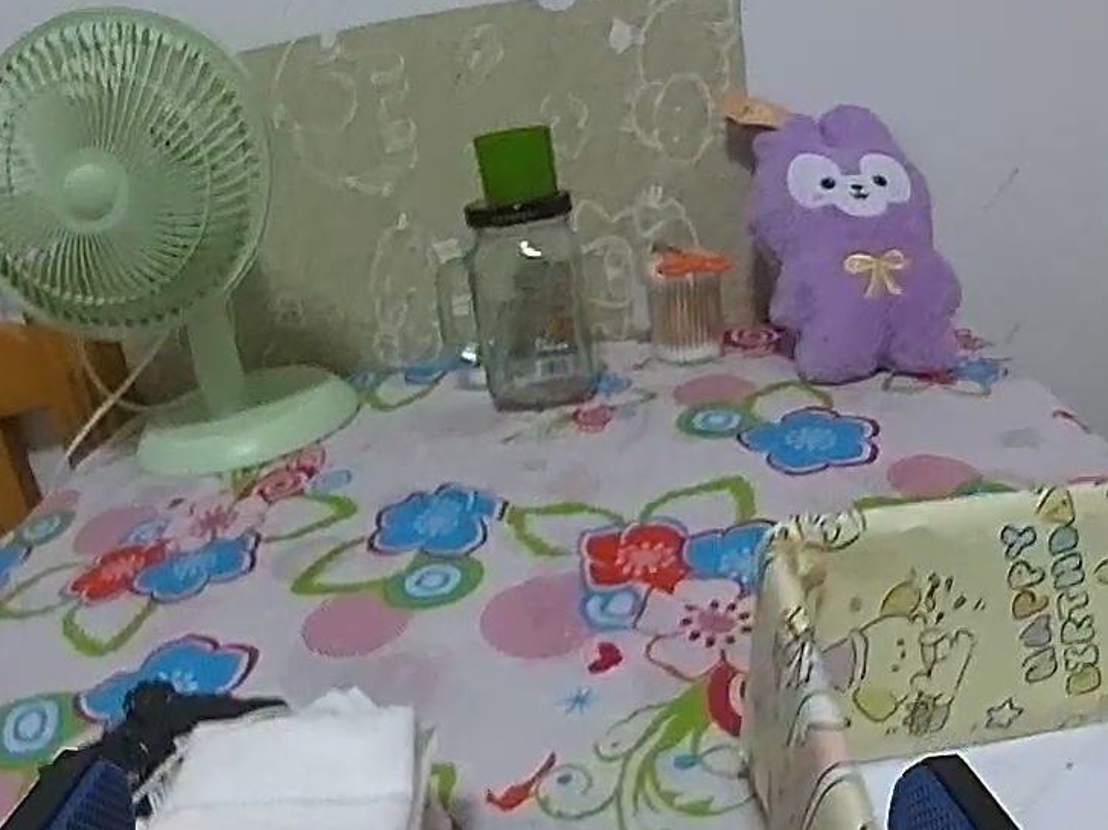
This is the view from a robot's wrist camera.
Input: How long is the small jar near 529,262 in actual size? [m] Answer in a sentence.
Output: The physical length of the small jar near 529,262 comes to roughly 0.138 m.
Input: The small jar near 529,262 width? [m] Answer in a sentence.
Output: The estimated width of the small jar near 529,262 is 0.073 m.
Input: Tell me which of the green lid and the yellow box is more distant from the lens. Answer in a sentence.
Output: Comparing the yellow box and the green lid, the more distant object is the green lid.
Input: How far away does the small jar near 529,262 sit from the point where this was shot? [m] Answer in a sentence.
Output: The camera is separated from the small jar near 529,262 by 0.598 m.
